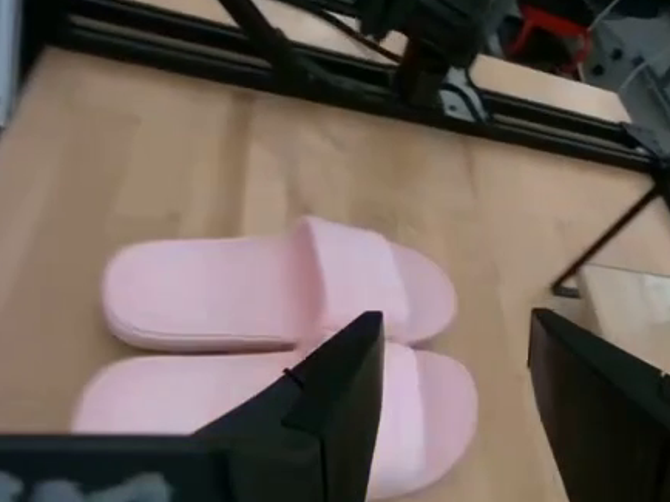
Q: Looking down the gripper's axis, how far ahead of the tips is the strap located at (362,286) in inches? Number only.
A: 8.7
Q: Looking down the gripper's axis, how far ahead of the tips is the pink slide located at (207,295) in inches? Number only.
A: 8.2
Q: Looking at this frame, should the TCP go left to align with the strap located at (362,286)?
A: yes
Q: Test item: indicate whether the pink slide located at (207,295) is located left or right of the gripper.
A: left
